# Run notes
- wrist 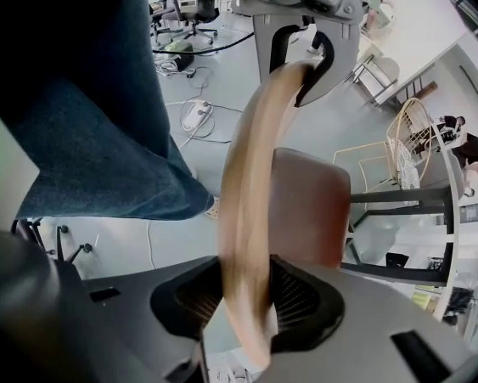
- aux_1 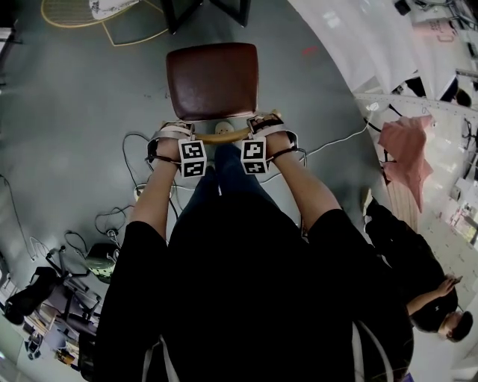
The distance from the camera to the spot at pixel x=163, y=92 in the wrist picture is 85.4 cm.
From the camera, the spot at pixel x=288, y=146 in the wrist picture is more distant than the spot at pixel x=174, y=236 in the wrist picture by 17.8 cm.
